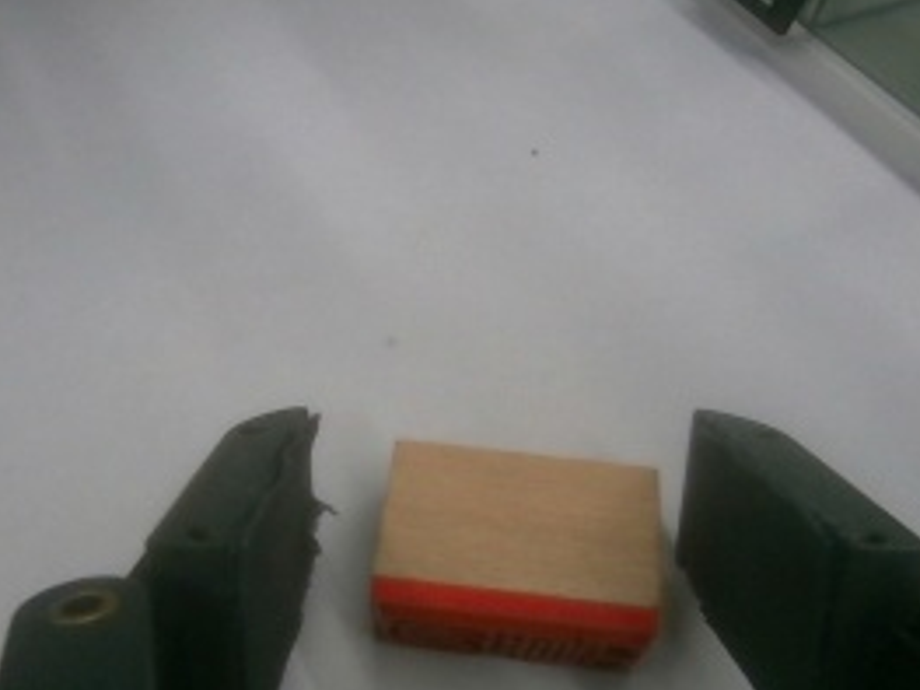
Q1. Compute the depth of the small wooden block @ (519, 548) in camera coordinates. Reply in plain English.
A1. Roughly 0.085 m from the viewpoint.

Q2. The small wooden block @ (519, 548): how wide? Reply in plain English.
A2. 0.032 m

